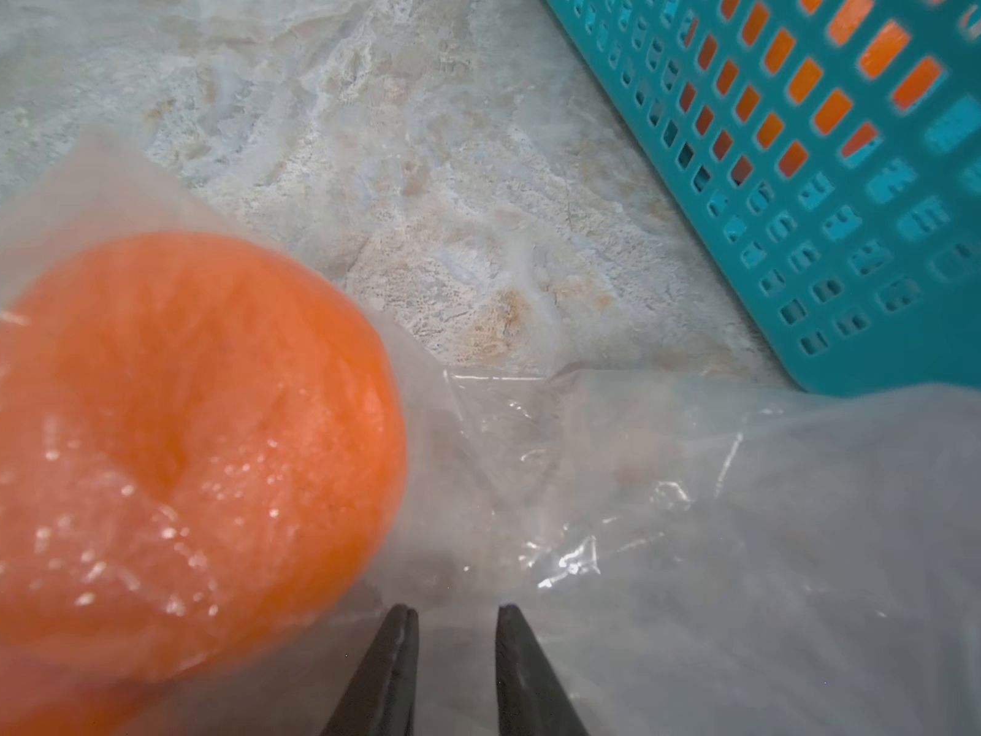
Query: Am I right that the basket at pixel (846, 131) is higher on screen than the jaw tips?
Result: yes
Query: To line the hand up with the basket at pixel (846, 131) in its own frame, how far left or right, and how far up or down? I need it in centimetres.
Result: 9.4 to the right, then 9.5 up
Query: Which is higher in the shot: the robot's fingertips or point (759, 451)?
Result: point (759, 451)
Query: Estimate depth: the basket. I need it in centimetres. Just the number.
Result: 9.8
